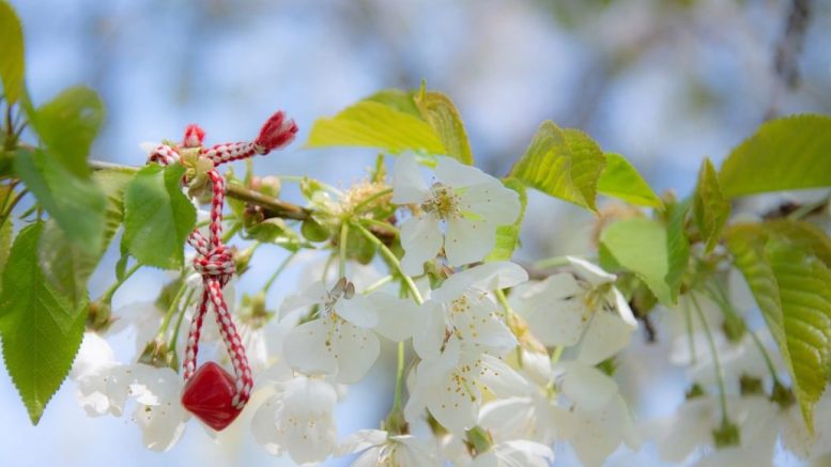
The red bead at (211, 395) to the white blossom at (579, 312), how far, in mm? Around 118 mm.
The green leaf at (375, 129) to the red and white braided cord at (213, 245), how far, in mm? Around 71 mm.
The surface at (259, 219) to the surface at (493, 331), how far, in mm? Around 66 mm.
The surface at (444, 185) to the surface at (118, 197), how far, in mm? Around 74 mm.
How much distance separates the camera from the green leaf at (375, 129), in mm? Around 351 mm.
